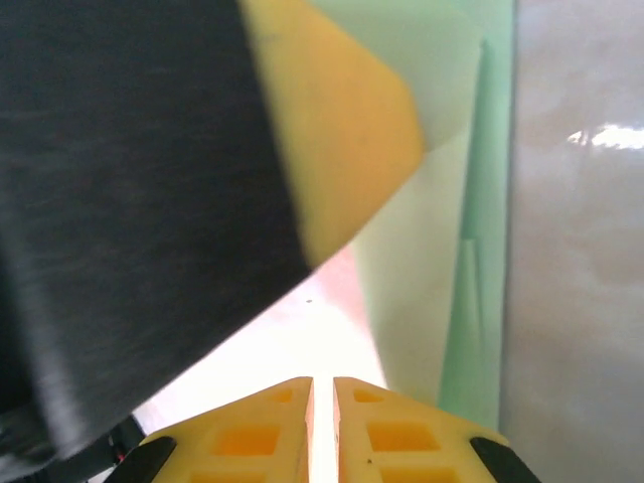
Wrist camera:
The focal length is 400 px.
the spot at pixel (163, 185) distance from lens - 3.5 centimetres
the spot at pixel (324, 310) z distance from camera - 12.1 centimetres
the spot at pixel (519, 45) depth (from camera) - 6.8 centimetres
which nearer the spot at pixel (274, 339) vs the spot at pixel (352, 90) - The spot at pixel (352, 90)
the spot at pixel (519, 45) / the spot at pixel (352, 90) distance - 3.5 centimetres
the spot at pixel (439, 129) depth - 8.2 centimetres
